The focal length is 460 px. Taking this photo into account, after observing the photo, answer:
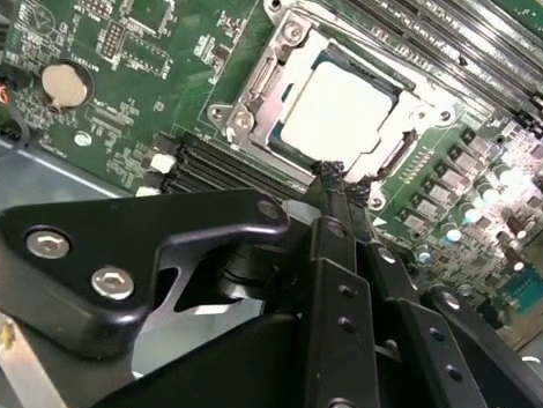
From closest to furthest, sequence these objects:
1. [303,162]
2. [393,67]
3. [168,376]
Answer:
[168,376]
[393,67]
[303,162]

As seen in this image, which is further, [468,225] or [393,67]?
[468,225]

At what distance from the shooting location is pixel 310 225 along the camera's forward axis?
0.124m

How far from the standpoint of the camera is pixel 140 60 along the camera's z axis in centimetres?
21.5

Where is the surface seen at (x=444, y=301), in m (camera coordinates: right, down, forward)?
(0.043, 0.024, 0.111)

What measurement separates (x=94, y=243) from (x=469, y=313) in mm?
88

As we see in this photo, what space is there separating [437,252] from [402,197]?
0.139ft

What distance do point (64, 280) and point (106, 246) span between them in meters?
0.011

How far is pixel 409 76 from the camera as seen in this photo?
209 mm

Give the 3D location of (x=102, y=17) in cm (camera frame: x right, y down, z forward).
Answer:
(-7.3, -8.1, 20.7)

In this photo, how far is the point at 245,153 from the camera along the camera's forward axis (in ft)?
0.764

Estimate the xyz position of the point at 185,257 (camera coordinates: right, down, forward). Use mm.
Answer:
(-17, 11, 94)

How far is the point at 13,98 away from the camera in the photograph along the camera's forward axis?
8.48 inches

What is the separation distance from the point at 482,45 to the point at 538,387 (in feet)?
0.516

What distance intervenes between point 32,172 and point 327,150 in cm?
14.2

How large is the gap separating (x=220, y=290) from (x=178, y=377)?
0.140ft

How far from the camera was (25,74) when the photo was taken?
22.0 cm

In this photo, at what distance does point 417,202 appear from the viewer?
237 millimetres

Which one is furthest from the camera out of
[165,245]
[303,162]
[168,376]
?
[303,162]

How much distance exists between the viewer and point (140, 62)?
215 millimetres

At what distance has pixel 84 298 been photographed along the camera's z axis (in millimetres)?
68

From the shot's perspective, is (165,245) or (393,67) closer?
(165,245)

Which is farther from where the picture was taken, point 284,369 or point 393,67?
point 393,67
